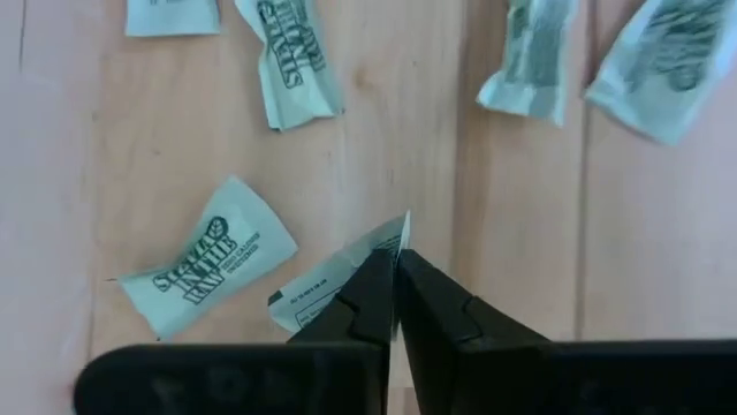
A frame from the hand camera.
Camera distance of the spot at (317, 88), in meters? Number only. 0.131
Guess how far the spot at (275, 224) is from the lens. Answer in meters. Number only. 0.133
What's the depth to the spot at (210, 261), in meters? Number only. 0.134
